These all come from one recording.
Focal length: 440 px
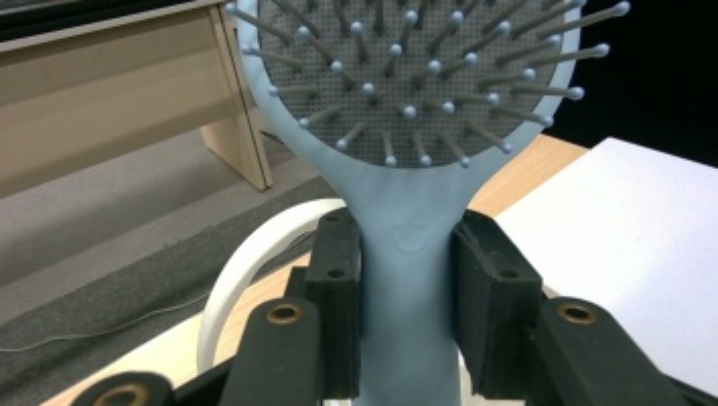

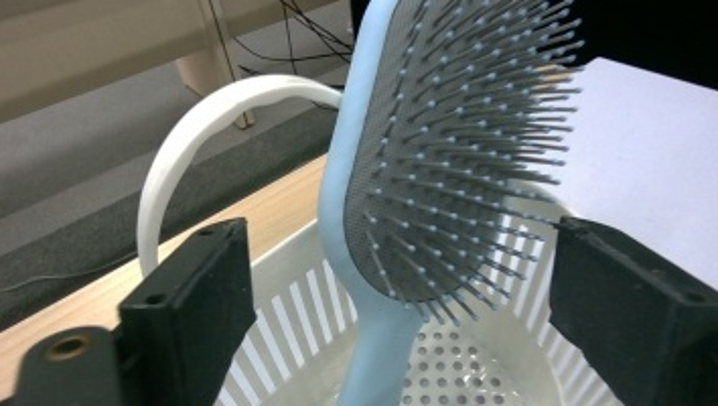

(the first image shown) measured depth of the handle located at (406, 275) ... 9.2 cm
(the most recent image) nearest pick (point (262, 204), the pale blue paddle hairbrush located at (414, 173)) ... the pale blue paddle hairbrush located at (414, 173)
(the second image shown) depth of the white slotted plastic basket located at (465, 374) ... 21.2 cm
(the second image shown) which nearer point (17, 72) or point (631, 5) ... point (631, 5)
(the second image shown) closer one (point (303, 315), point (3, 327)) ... point (303, 315)
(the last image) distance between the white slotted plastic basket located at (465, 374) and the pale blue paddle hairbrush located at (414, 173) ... 15.7 cm
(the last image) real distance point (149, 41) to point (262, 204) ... 125.8 cm
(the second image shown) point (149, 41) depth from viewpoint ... 136.5 cm
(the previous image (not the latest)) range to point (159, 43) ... 133.1 cm
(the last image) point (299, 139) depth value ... 167.3 cm
